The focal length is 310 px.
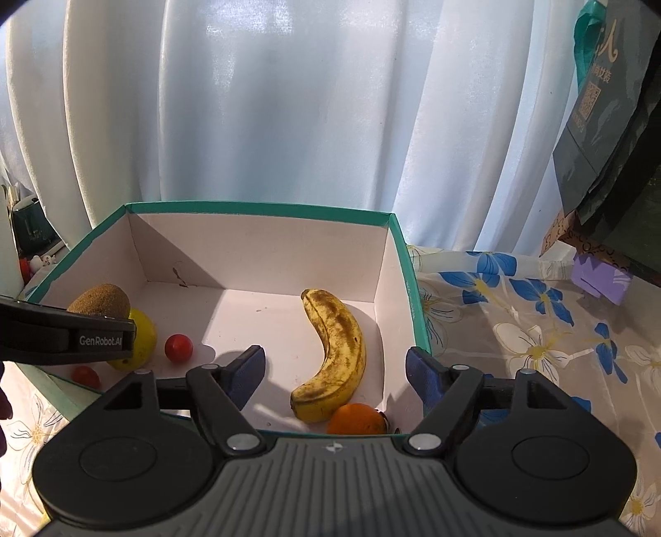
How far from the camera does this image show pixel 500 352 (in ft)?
0.945

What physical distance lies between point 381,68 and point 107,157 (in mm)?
392

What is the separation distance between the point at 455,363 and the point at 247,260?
0.233m

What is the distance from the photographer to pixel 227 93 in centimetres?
31.7

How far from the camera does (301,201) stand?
1.436ft

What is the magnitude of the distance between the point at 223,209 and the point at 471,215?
0.361 metres

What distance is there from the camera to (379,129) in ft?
1.208

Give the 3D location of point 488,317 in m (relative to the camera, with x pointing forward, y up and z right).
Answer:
(0.327, -0.045, 0.180)

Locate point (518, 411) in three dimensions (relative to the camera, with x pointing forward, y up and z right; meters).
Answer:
(0.062, -0.033, 0.046)

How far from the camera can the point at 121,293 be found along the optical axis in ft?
0.614

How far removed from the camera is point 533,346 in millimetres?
292

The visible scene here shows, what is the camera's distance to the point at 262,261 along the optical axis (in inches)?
12.15

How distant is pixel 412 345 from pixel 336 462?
132 millimetres

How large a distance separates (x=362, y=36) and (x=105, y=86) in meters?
0.342

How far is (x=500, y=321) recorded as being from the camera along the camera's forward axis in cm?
32.3

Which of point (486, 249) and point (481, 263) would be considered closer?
point (481, 263)

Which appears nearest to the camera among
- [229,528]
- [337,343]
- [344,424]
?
[229,528]

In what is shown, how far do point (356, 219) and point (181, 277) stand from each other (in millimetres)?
211

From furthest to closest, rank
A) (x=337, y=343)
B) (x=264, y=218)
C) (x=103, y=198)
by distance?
(x=103, y=198) → (x=264, y=218) → (x=337, y=343)

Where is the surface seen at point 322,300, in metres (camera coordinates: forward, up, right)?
(0.288, -0.020, -0.011)

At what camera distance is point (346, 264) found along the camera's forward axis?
0.307 m

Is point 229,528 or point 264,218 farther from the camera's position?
point 264,218
